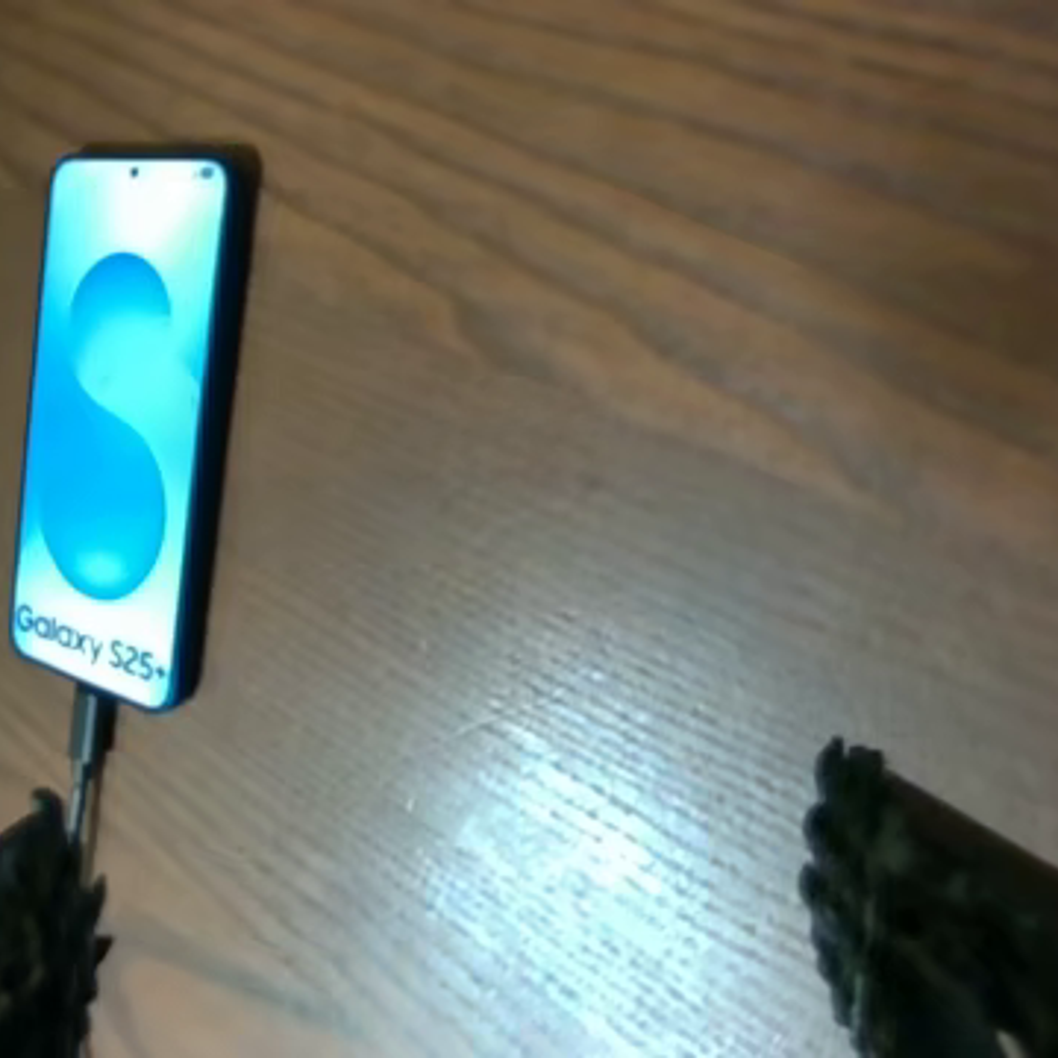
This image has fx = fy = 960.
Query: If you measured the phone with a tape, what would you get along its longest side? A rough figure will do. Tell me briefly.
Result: About 155 millimeters.
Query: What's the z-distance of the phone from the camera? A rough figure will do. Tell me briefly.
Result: About 263 millimeters.
